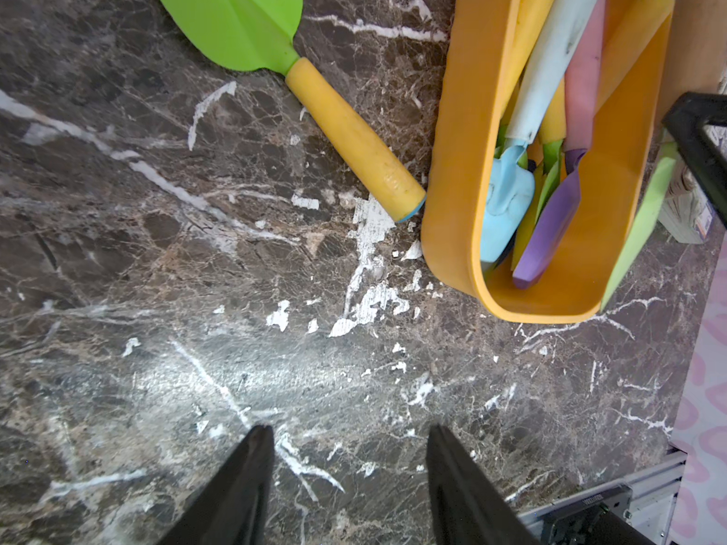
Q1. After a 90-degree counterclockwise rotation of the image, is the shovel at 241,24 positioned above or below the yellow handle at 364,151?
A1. below

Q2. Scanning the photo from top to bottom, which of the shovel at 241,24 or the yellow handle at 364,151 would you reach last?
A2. the yellow handle

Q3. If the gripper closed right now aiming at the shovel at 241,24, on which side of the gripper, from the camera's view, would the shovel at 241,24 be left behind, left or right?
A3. left

